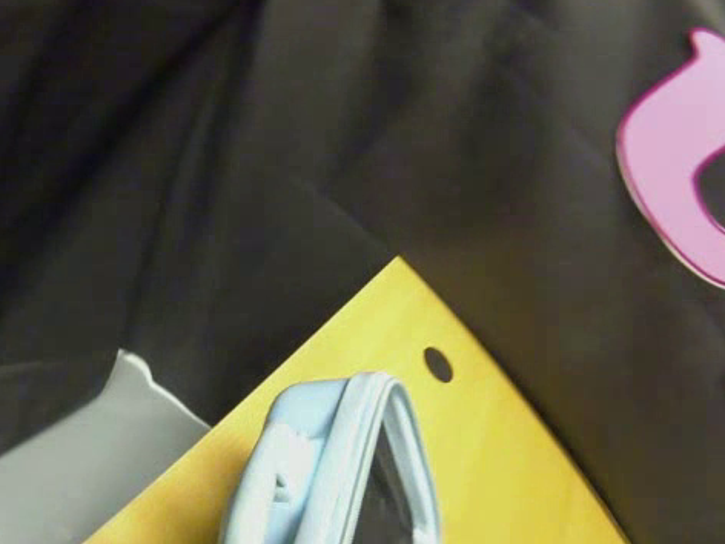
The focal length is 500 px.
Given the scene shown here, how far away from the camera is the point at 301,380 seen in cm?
46.3

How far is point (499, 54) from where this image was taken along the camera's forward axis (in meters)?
0.541

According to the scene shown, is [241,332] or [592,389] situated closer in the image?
[592,389]

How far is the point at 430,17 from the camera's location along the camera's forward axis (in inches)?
21.63

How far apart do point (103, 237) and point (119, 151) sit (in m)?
0.172

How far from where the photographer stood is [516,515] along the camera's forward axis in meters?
0.537

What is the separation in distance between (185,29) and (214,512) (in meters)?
0.557

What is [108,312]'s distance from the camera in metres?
0.802

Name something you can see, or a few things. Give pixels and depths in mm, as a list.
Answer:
- suitcase [334, 501]: 165 mm

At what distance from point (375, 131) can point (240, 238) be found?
309 mm

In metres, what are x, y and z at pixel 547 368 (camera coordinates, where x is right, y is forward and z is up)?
(0.284, 0.694, -0.146)

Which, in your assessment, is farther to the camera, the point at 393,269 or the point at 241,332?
the point at 241,332

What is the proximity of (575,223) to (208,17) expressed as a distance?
0.520m

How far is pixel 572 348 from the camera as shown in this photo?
66.4cm

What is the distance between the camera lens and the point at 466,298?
71.6 cm

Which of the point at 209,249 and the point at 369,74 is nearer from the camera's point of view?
the point at 369,74

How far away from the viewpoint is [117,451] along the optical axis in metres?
0.975

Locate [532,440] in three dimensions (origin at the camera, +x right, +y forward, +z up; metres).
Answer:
(0.268, 0.673, -0.266)
